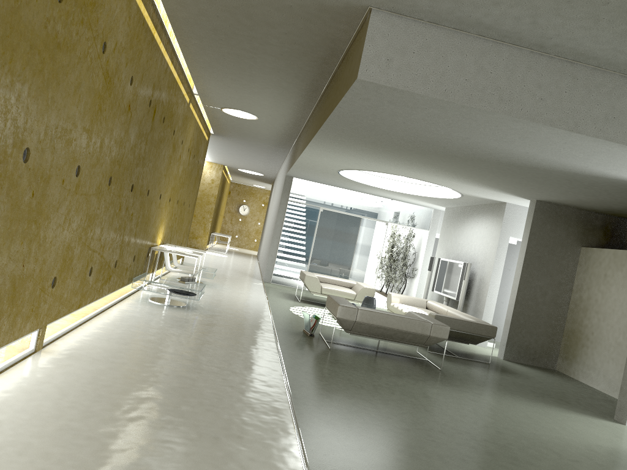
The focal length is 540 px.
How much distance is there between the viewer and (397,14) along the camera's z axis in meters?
4.53

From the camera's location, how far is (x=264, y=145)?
44.2ft

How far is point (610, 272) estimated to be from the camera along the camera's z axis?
825cm

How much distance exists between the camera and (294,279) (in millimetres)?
13579

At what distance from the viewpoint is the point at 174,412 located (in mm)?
3586

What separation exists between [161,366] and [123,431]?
1.44m

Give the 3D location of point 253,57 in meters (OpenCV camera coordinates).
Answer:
(-0.73, -2.14, 6.54)

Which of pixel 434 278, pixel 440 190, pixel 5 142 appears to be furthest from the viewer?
pixel 434 278

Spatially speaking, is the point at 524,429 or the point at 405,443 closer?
the point at 405,443

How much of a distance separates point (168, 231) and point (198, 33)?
4.51 metres

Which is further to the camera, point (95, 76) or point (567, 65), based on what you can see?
point (567, 65)

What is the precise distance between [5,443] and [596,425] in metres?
5.52

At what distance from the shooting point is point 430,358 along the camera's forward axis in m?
7.65

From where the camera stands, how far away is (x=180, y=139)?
8982 millimetres

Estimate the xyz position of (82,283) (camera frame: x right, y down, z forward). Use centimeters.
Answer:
(-216, 45, 507)

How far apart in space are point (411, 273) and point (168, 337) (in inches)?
376

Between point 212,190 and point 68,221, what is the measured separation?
53.1ft

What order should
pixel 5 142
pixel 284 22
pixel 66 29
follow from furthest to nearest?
pixel 284 22
pixel 66 29
pixel 5 142

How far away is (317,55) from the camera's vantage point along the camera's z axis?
6009 mm

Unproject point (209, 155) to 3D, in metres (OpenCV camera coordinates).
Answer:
(-3.49, -2.67, 18.13)

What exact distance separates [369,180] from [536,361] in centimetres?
496

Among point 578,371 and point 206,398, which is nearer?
point 206,398

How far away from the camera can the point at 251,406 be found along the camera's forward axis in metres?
4.03
